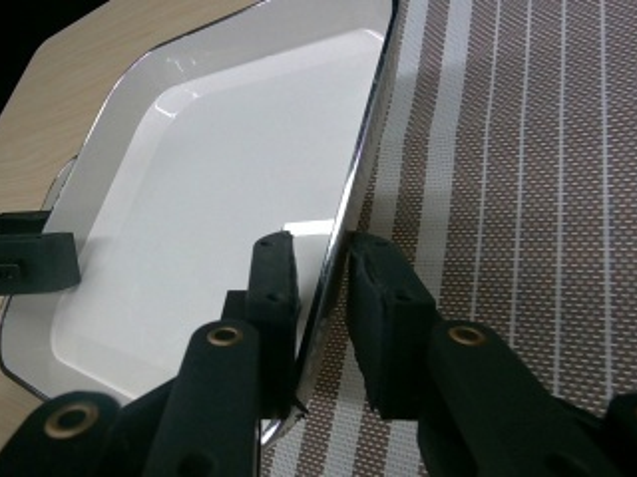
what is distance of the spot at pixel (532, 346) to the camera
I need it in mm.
144 millimetres.
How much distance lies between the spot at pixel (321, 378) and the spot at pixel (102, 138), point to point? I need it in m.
0.146 metres.
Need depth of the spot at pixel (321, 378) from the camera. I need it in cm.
17.4 centimetres.
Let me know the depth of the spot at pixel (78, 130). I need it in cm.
41.0 centimetres.
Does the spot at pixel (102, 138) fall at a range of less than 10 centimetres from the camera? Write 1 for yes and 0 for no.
0
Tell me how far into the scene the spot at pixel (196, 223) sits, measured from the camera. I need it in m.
0.165 metres.
